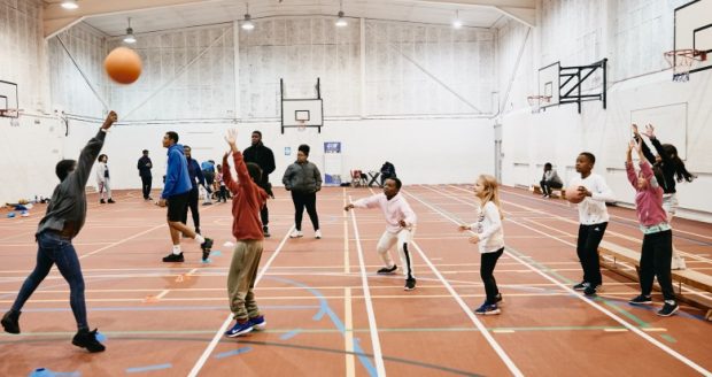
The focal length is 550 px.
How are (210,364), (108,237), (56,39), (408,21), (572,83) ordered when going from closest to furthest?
(210,364) < (108,237) < (572,83) < (56,39) < (408,21)

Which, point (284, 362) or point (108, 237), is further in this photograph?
point (108, 237)

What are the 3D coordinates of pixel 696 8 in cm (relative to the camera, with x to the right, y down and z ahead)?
(780, -412, 1256)

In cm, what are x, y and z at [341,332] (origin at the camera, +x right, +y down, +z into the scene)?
(-14, 146, 554)

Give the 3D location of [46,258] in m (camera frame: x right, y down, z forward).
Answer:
(-2.86, 0.64, 5.06)

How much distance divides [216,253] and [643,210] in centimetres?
715

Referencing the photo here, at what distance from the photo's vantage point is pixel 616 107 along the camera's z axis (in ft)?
57.9

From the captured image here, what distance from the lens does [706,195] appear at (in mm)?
13602

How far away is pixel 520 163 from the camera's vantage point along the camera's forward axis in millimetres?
26844

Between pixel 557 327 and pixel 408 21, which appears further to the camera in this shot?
pixel 408 21

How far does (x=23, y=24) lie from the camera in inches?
871

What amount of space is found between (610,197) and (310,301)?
12.3 ft

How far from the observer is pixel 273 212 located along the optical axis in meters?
17.7

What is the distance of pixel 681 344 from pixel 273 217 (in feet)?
40.0

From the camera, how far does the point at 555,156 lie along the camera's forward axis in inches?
882

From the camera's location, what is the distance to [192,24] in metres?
30.2

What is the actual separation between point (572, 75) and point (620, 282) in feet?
42.1

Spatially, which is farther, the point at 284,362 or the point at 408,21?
the point at 408,21

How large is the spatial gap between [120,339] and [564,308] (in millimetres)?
4826

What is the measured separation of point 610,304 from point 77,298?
5.76 metres

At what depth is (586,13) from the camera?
1953cm

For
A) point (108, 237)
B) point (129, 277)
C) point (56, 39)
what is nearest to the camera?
point (129, 277)

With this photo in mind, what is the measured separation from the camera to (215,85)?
31.0 metres
